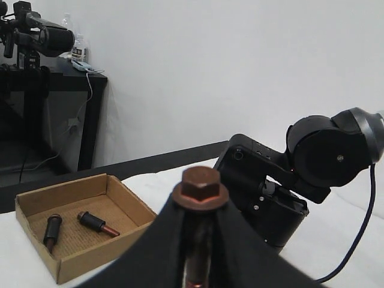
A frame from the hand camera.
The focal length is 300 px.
In this photo, of the held bolt located at <200, 187> and the cardboard box located at <36, 242>, the more distant one is the cardboard box.
In this photo, of pixel <68, 90> and pixel <22, 100>, the more distant one is pixel <22, 100>.
In this photo, of pixel <250, 278> and pixel <10, 60>, the more distant one is pixel <10, 60>.
In this photo, of pixel <32, 72> and pixel <227, 179>, the more distant one is pixel <32, 72>.
